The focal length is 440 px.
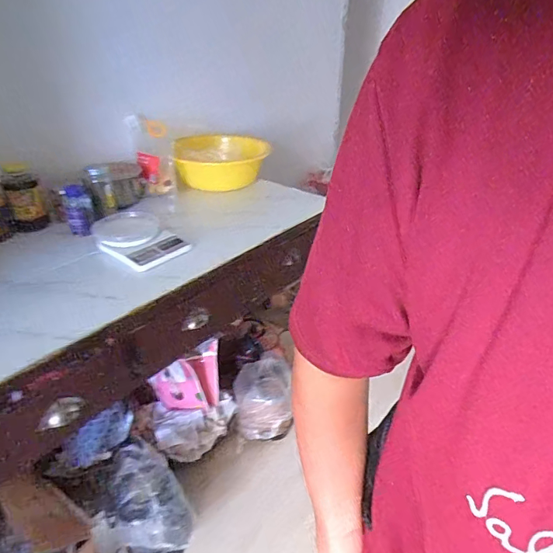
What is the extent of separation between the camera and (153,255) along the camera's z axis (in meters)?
1.008

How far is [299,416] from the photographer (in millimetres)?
391

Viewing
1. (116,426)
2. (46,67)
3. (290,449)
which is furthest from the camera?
(290,449)

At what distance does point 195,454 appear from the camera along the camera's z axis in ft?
4.419

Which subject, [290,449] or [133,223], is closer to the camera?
[133,223]

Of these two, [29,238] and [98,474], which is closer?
[29,238]

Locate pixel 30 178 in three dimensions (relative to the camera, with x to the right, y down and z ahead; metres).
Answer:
(-0.603, -0.241, 1.070)

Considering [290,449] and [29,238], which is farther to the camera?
[290,449]

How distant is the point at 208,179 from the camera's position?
1365 millimetres

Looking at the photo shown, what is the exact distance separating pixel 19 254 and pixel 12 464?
0.526m

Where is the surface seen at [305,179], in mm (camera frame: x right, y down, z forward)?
(145, -481, 2169)

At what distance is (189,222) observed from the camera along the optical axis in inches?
47.81

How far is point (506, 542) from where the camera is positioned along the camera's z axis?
0.522 ft

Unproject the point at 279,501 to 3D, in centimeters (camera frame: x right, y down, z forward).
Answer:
(1.1, 73.0, 141.6)

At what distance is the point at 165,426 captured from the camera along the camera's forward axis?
1.339 m

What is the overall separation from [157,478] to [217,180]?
0.864m

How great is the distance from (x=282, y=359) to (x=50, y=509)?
85.0 centimetres

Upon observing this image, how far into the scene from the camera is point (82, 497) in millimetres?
1181

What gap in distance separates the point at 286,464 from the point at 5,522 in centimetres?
82.2

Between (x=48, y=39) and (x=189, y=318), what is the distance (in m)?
0.587

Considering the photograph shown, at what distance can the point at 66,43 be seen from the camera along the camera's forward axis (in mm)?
773

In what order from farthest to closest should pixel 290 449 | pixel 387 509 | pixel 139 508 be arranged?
1. pixel 290 449
2. pixel 139 508
3. pixel 387 509

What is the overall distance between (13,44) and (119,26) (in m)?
0.205
